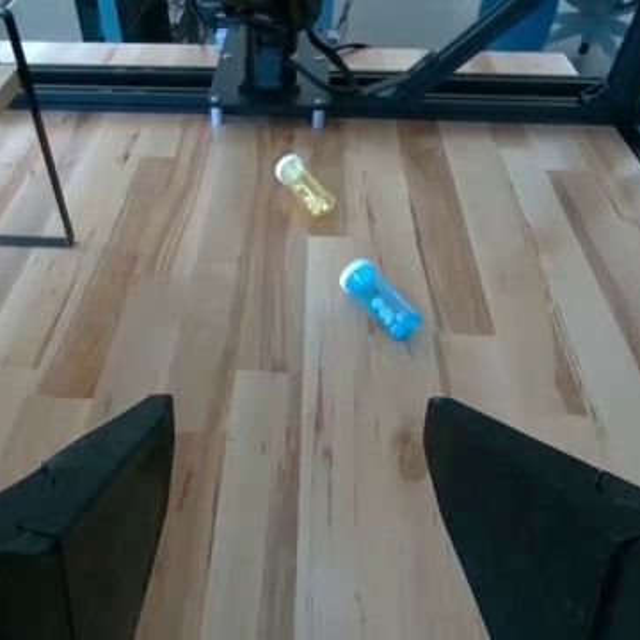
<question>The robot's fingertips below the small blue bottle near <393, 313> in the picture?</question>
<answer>yes</answer>
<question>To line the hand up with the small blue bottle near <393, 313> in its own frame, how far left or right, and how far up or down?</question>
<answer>3.3 in to the right and 2.9 in down</answer>
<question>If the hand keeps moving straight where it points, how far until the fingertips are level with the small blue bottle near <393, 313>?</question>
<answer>11.1 in</answer>
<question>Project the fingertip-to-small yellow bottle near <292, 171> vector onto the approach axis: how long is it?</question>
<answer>17.0 in</answer>
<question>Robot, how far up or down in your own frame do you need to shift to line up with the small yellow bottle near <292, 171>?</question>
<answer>0.4 in up</answer>
